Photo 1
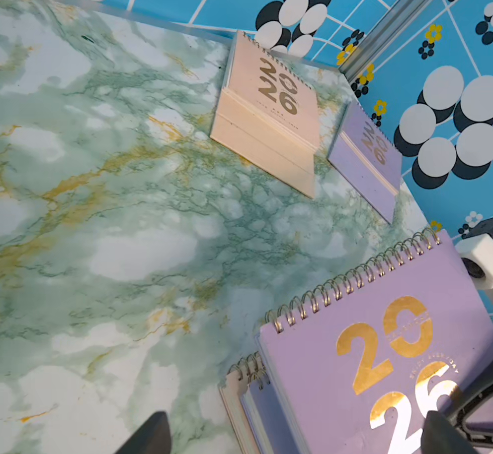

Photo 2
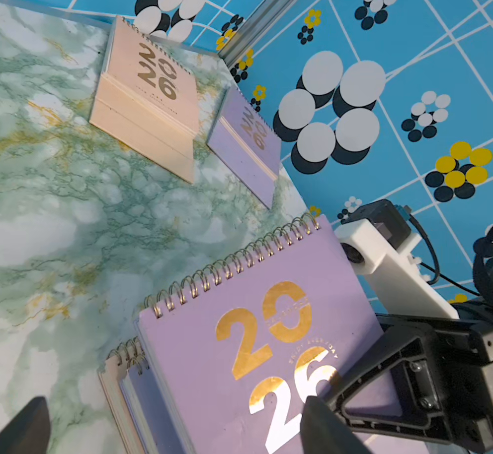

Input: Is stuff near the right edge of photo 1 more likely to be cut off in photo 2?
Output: No
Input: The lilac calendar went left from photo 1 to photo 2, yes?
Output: Yes
